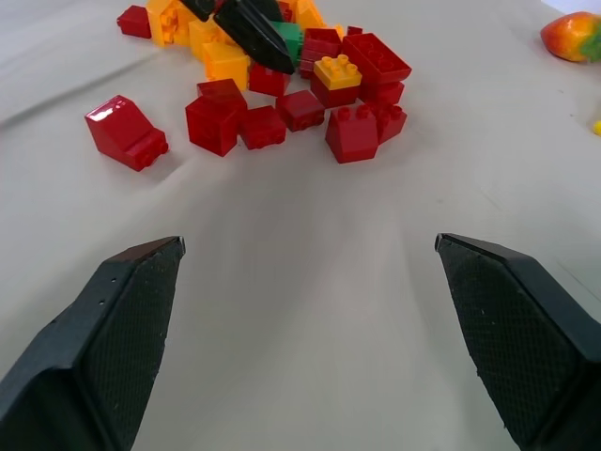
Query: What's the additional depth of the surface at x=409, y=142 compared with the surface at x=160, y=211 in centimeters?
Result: I'd say 7.2 cm.
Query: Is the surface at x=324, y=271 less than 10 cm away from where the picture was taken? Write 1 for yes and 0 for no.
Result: 0
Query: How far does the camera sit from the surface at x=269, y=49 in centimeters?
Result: 30.4 cm from the camera.
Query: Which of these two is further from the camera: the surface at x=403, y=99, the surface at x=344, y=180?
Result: The more distant is the surface at x=403, y=99.
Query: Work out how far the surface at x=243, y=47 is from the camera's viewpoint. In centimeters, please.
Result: I'd say 30.3 cm.
